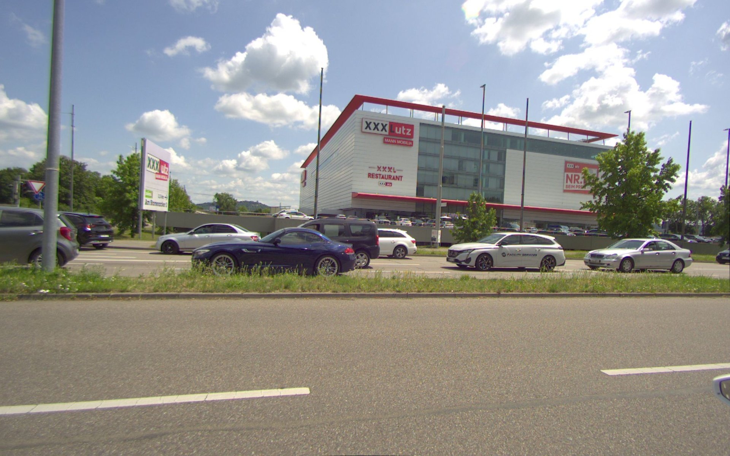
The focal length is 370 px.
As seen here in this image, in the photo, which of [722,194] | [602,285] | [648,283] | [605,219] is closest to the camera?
[602,285]

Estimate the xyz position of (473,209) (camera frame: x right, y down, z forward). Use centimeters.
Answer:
(831, -162, 2939)

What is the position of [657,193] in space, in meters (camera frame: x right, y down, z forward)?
(22.59, -2.81, 29.20)

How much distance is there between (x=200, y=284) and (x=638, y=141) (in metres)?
37.7

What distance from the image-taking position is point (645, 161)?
30556 mm

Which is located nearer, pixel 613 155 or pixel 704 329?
pixel 704 329

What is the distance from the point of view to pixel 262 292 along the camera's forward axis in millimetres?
6642

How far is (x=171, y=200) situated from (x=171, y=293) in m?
49.3

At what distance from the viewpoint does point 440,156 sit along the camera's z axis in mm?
26721

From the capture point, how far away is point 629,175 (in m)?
30.8

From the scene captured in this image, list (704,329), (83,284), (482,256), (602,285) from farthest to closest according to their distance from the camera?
(482,256)
(602,285)
(83,284)
(704,329)

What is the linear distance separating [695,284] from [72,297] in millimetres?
13256

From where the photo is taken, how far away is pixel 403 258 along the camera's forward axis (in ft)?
57.9

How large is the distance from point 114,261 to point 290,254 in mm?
7024

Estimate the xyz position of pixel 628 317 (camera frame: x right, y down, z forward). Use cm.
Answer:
(438, 139, 629)

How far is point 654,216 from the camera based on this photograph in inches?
1324

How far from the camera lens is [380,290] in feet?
23.3

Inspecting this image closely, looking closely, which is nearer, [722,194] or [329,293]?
[329,293]

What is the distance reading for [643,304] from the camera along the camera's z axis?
7381 millimetres

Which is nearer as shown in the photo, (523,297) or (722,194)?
(523,297)

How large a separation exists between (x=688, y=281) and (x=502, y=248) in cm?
544

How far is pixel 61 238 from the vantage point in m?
9.09

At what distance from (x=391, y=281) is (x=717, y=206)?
45.7 meters
